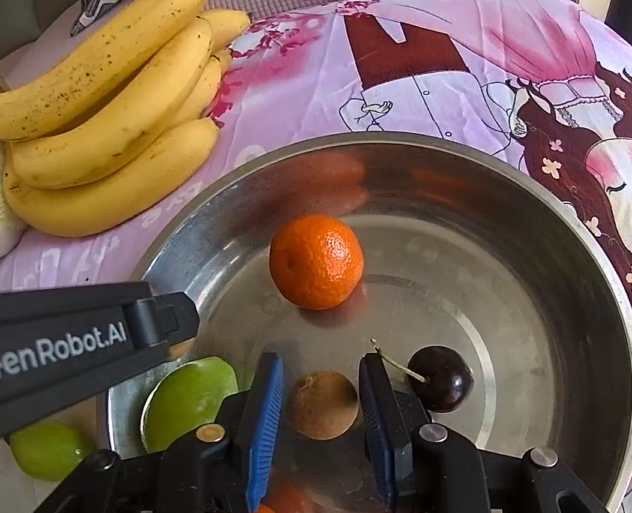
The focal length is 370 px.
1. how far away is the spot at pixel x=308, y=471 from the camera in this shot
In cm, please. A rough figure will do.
Approx. 14 centimeters.
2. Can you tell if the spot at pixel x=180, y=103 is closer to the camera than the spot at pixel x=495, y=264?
Nope.
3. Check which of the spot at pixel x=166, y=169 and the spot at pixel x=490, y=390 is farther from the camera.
The spot at pixel x=166, y=169.
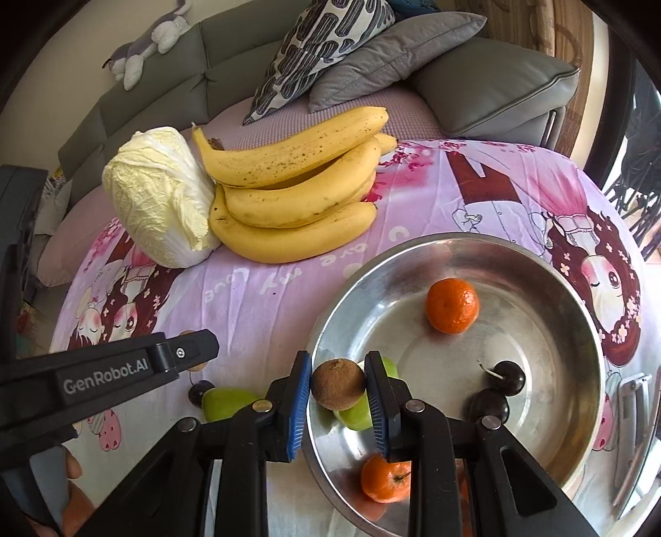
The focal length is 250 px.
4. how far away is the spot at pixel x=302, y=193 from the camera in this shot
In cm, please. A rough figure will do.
Approx. 21 centimeters.
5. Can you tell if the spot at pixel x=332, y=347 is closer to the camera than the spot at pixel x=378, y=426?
Nope.
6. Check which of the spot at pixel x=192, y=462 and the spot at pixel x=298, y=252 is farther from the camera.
The spot at pixel x=298, y=252.
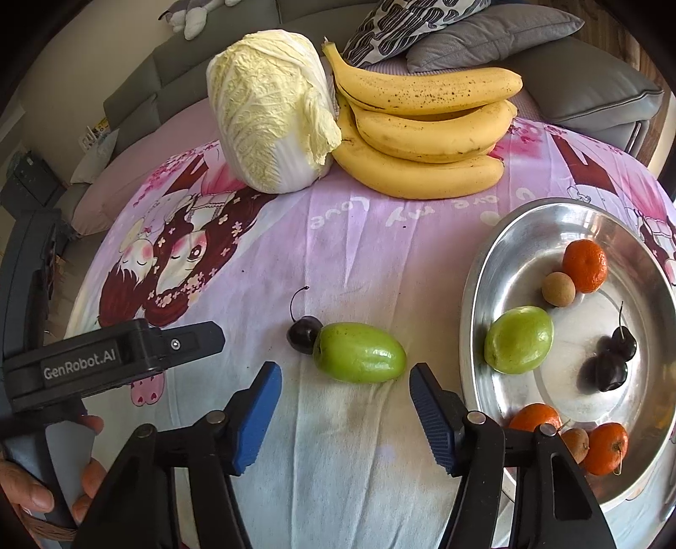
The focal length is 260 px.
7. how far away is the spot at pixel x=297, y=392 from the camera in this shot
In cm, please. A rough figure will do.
Approx. 17 centimeters.
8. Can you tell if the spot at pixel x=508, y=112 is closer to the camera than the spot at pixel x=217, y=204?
Yep.
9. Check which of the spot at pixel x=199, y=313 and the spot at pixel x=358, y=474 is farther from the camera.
The spot at pixel x=199, y=313.
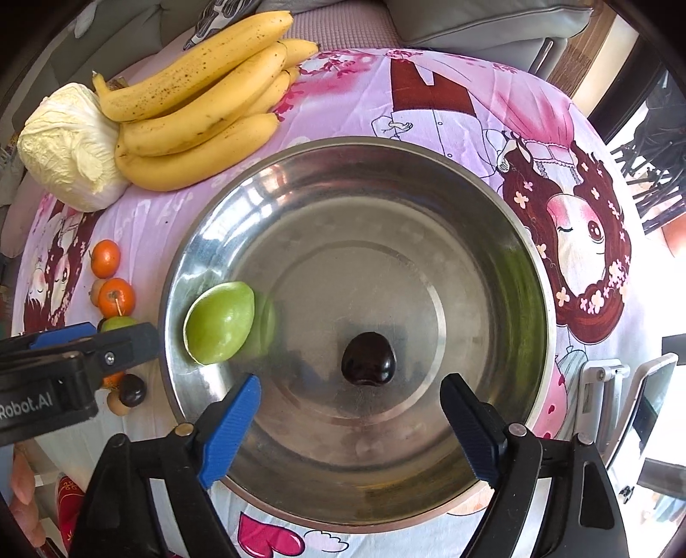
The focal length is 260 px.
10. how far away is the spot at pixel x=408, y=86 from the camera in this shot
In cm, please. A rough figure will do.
Approx. 19 centimeters.
